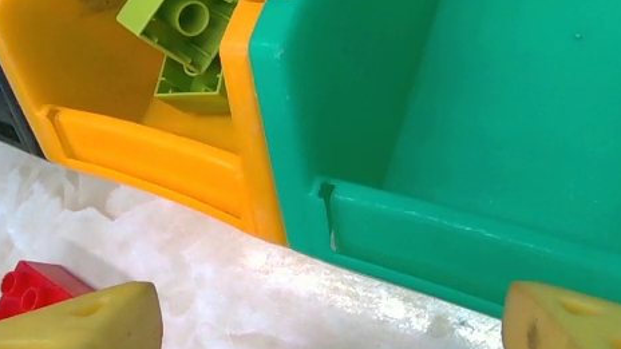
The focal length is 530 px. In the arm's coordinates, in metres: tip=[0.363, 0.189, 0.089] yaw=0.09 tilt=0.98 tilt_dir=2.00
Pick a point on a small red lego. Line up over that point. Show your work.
Small red lego: pixel (36, 285)
Going straight down, the gripper lands at: (447, 328)
Offset right in the image ≈ -0.160 m
Offset up in the image ≈ 0.018 m
Image right, in the arm's axes = (cos(yaw), sin(yaw)) = (cos(0.09), sin(0.09)) = (0.996, 0.090)
Image up, in the arm's axes = (-sin(yaw), cos(yaw)) = (-0.090, 0.996)
Move = offset right * image right + offset up * image up = -0.160 * (0.996, 0.090) + 0.018 * (-0.090, 0.996) = (-0.161, 0.004) m
Goal = tip + move = (0.363, 0.189) + (-0.161, 0.004) = (0.202, 0.193) m
Distance to move = sqrt((-0.161)^2 + 0.004^2) = 0.161 m
Lined up before moving (within 0.02 m)? 0.161 >= 0.02, so no
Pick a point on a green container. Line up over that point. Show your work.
Green container: pixel (506, 38)
Going straight down, the gripper lands at: (447, 328)
Offset right in the image ≈ 0.031 m
Offset up in the image ≈ 0.090 m
Image right, in the arm's axes = (cos(yaw), sin(yaw)) = (cos(0.09), sin(0.09)) = (0.996, 0.090)
Image up, in the arm's axes = (-sin(yaw), cos(yaw)) = (-0.090, 0.996)
Move = offset right * image right + offset up * image up = 0.031 * (0.996, 0.090) + 0.090 * (-0.090, 0.996) = (0.023, 0.092) m
Goal = tip + move = (0.363, 0.189) + (0.023, 0.092) = (0.386, 0.281) m
Distance to move = sqrt(0.023^2 + 0.092^2) = 0.095 m
Lined up before moving (within 0.02 m)? 0.095 >= 0.02, so no
